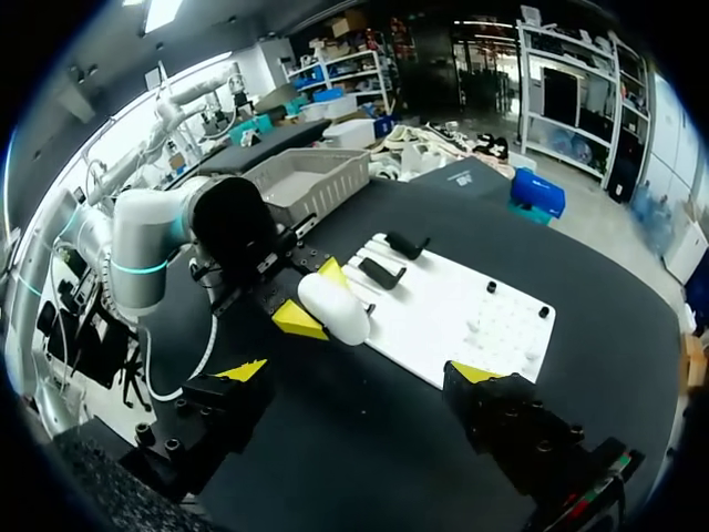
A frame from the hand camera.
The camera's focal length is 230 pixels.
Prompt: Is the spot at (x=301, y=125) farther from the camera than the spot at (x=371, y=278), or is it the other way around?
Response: the spot at (x=301, y=125)

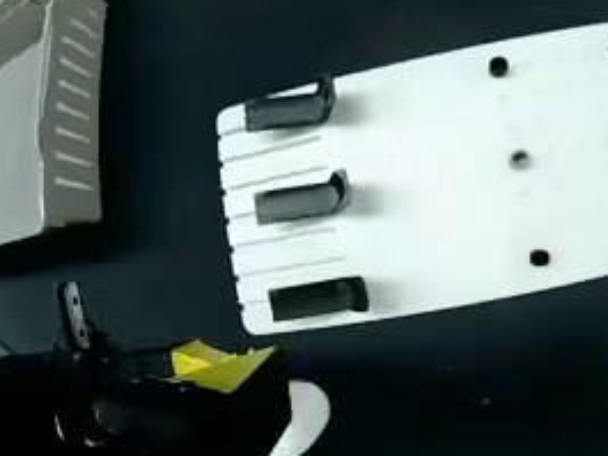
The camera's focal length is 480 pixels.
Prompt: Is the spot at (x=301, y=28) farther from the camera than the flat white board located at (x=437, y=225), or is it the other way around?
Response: the spot at (x=301, y=28)

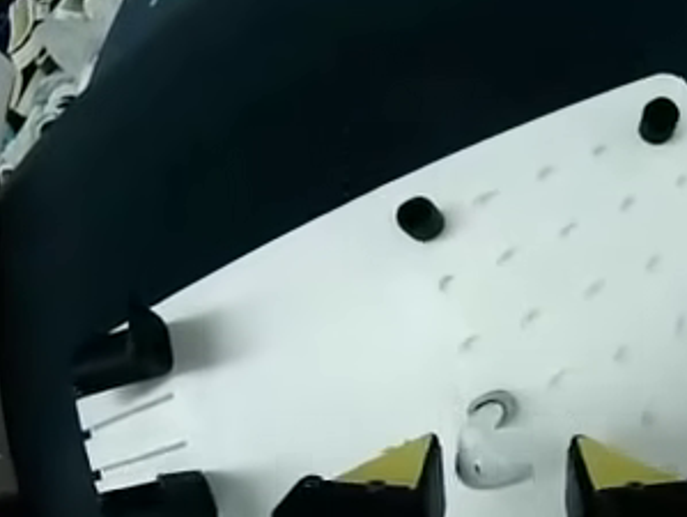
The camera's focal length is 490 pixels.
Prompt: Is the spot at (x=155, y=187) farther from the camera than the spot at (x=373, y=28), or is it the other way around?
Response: the spot at (x=155, y=187)

